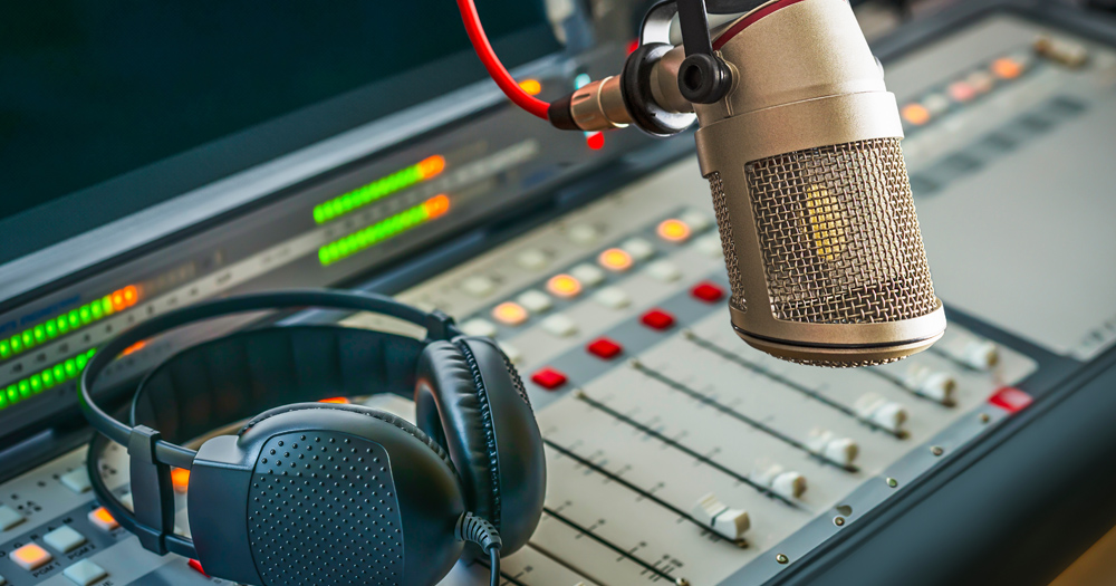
[request] How far should the jaws open to grab the microphone mesh grille located at (839, 234) in cm? A rough figure will do. Say it as you would aloud.
[reply] six centimetres
[request] Sanity check: how long is the padded ear cushion located at (484, 432) really in cm? A rough figure will do. Say it as you would aloud.
[reply] eight centimetres
[request] Where along the depth axis is the headphone headband located at (225, 309), counting from the camera in cm? A rough figure will do. Say it as you would aloud.
[reply] seventy-five centimetres
